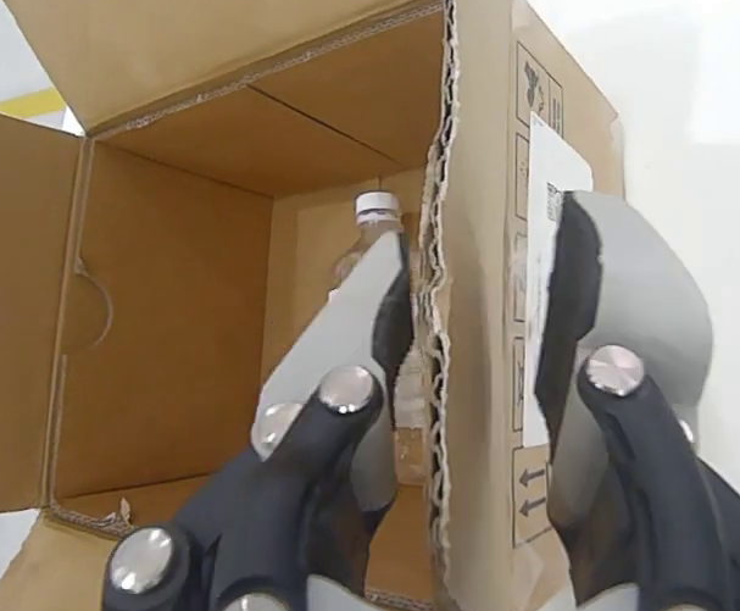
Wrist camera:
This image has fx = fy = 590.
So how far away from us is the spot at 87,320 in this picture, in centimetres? 40
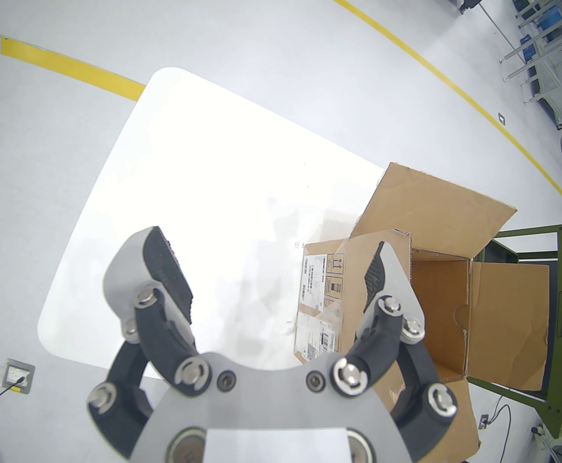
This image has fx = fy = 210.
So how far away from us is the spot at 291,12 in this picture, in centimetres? 55
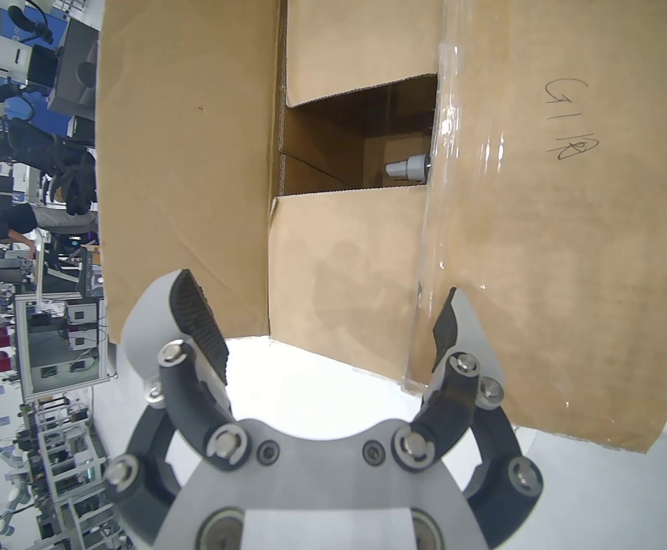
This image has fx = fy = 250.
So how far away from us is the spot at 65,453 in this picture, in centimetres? 352
